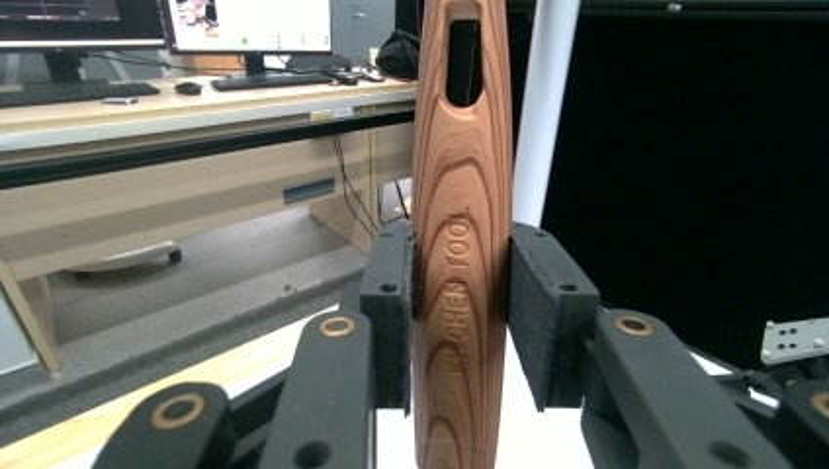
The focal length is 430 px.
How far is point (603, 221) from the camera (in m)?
1.33
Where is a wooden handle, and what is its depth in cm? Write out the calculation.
Location: (462, 213)
Edge pixels: (417, 234), (507, 234)
Span in the image = 507 − 417 = 90 px
Physical span ≈ 2.0 cm
Distance = focal length × physical span / span in the image = 430 × 2.0 / 90 = 9.6 cm
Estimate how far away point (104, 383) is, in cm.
124.3
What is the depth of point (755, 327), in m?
1.08
